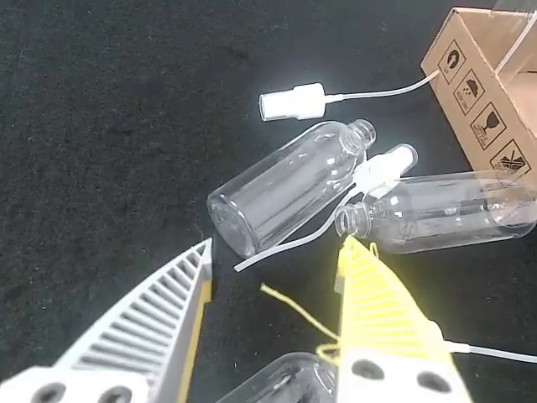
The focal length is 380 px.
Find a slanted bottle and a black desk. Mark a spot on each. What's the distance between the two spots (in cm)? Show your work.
Slanted bottle: pixel (285, 185), depth ≈ 19.4 cm
Black desk: pixel (101, 126), depth ≈ 24.1 cm
Difference across the image ≈ 11.9 cm
Depth difference = 24.1 - 19.4 = 4.7 cm
Straight-line distance = sqrt(difference across the image^2 + depth difference^2) = sqrt(11.9^2 + 4.7^2) = 12.8 cm
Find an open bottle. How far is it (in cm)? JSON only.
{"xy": [285, 379], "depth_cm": 17.7}
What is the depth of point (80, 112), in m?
0.24
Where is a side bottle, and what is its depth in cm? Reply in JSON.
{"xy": [445, 211], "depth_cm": 19.8}
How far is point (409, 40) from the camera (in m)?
0.34
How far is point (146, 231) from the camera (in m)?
0.21
